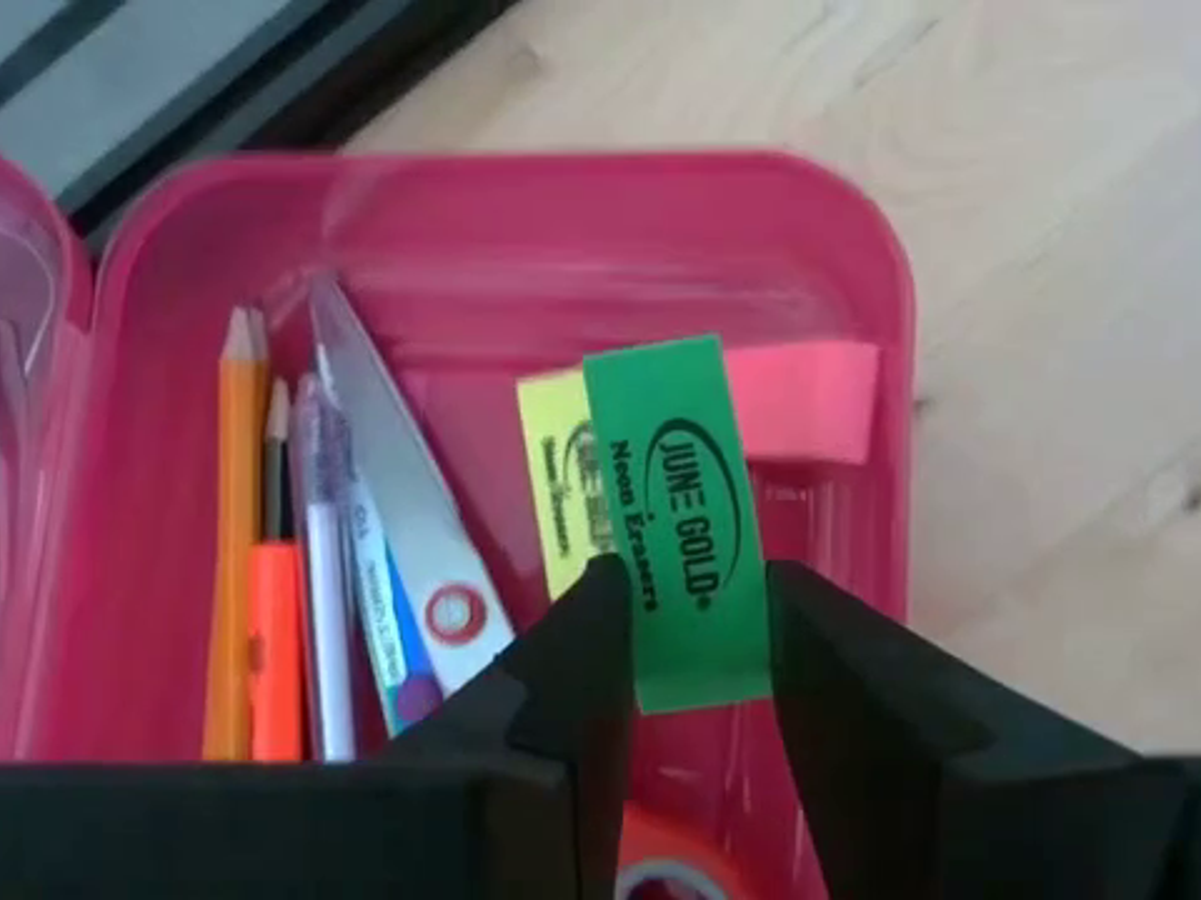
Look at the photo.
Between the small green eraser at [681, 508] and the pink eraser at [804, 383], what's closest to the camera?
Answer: the small green eraser
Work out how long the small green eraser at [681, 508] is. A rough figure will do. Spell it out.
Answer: forty-six millimetres
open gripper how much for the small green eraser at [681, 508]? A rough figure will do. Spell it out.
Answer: eighteen millimetres
